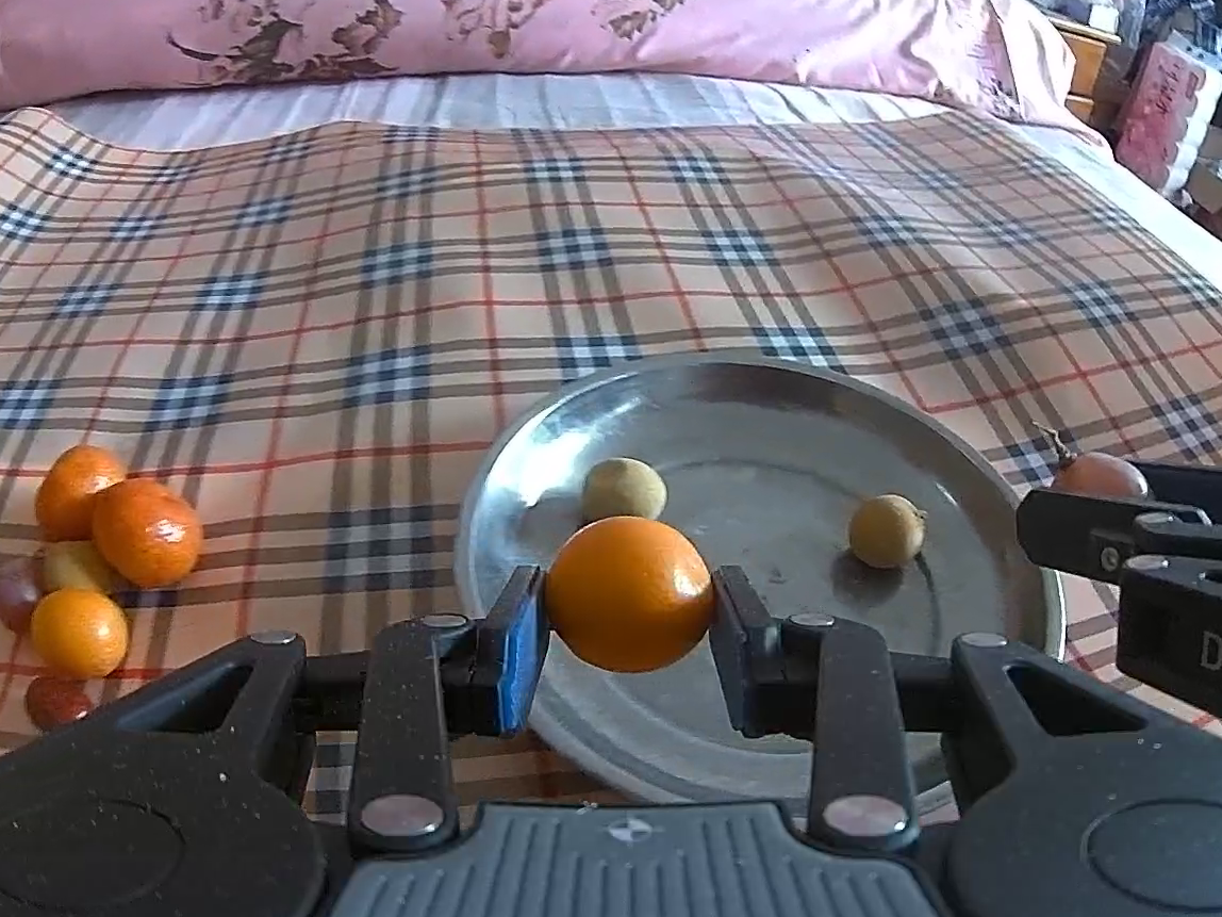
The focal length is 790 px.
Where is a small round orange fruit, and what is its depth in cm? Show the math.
Location: (630, 596)
Edge pixels: (576, 532), (682, 656)
Size in pixels = sqrt((682 - 576)^2 + (656 - 532)^2) = 163 px
True size ≈ 3.0 cm
Depth = focal length * true size / size in pixels = 790 * 3.0 / 163 = 14.5 cm
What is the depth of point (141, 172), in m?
0.536
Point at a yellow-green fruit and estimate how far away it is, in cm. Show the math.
Location: (618, 486)
Edge pixels: (582, 490), (666, 487)
Size in pixels = sqrt((666 - 582)^2 + (490 - 487)^2) = 84 px
True size ≈ 3.1 cm
Depth = focal length * true size / size in pixels = 790 * 3.1 / 84 = 29.2 cm
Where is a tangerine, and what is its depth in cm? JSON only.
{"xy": [69, 491], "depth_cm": 24.0}
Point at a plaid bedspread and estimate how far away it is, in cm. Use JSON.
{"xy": [306, 328], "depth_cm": 38.5}
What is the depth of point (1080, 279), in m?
0.441
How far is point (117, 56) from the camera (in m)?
0.628
